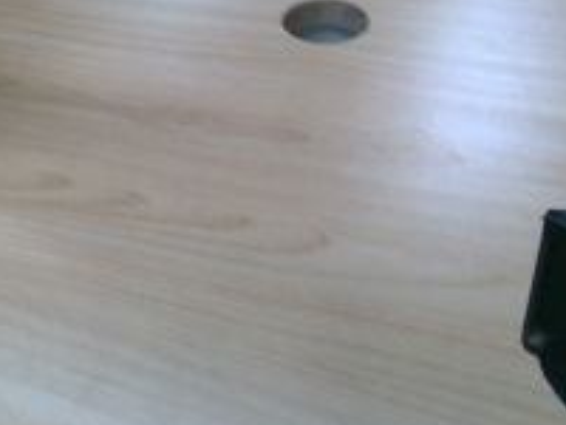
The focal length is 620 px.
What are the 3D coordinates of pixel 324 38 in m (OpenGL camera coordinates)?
(0.022, 0.100, -0.358)

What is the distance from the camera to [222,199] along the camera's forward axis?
0.27 m

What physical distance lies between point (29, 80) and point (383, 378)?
24.4 centimetres

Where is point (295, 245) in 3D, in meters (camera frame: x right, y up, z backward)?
(0.004, -0.013, -0.254)

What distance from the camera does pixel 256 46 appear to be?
0.35 metres

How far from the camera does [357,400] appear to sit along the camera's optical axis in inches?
8.31

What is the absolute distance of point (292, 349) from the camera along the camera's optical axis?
223 millimetres

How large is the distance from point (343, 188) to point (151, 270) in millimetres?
91

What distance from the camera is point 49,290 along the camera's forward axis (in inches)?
9.22

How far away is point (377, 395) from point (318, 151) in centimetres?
11.8

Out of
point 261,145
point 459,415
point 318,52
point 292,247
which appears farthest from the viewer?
point 318,52

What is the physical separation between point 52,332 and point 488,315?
158mm

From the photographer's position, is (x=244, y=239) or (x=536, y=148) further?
(x=536, y=148)

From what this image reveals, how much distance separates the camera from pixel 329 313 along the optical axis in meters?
0.23

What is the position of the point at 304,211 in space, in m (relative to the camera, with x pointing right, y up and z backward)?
(0.008, 0.001, -0.266)

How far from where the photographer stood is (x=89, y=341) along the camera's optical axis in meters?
0.22

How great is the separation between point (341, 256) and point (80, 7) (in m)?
0.25

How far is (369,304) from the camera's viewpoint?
23.6cm

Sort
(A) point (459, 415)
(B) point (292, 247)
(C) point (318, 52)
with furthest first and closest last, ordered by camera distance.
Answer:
(C) point (318, 52) > (B) point (292, 247) > (A) point (459, 415)

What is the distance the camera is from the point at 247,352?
0.725ft

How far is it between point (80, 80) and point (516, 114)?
0.22 metres

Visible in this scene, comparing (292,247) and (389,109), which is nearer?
(292,247)

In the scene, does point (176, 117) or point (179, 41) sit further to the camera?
point (179, 41)
